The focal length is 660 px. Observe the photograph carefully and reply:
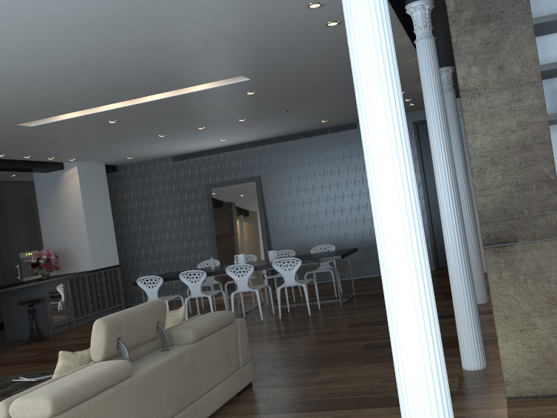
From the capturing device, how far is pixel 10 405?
10.9 ft

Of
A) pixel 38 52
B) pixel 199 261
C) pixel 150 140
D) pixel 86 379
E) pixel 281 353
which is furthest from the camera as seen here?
pixel 199 261

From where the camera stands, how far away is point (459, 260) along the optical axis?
5.02 m

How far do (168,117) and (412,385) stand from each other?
24.5 feet

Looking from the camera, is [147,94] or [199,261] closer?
[147,94]

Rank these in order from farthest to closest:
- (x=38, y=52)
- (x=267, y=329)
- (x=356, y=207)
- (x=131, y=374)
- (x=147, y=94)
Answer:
(x=356, y=207), (x=267, y=329), (x=147, y=94), (x=38, y=52), (x=131, y=374)

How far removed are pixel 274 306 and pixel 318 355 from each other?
3924mm

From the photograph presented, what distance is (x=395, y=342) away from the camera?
7.44 ft

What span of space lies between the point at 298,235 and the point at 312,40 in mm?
7202

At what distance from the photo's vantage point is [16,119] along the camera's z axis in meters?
7.85

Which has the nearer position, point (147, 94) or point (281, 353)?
point (281, 353)

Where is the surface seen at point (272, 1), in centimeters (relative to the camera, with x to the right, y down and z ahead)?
(-5, -155, 489)

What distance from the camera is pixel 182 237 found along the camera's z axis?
1384 cm

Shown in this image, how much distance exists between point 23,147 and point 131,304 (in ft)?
17.4

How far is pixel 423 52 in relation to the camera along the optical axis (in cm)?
507

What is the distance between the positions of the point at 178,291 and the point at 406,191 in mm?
12077

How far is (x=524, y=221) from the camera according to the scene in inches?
162

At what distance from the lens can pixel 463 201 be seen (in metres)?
7.84

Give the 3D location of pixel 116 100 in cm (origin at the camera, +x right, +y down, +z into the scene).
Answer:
(-186, -124, 761)

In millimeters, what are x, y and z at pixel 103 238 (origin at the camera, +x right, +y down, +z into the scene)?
(-3401, 569, 12931)

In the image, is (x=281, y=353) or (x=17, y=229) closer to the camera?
(x=281, y=353)

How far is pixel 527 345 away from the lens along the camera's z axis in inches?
163

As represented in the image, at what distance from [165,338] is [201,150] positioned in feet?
30.2
